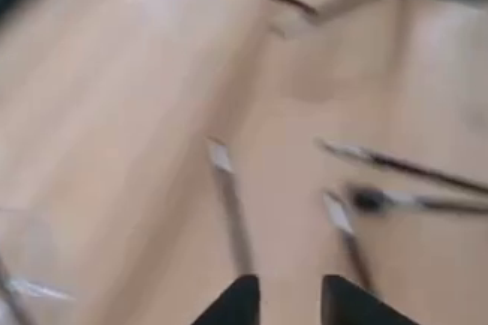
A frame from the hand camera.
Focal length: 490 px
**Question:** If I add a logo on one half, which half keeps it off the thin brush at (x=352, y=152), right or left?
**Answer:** left

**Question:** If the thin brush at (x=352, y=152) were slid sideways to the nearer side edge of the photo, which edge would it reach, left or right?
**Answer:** right

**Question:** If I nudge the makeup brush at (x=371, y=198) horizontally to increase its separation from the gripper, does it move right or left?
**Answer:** right

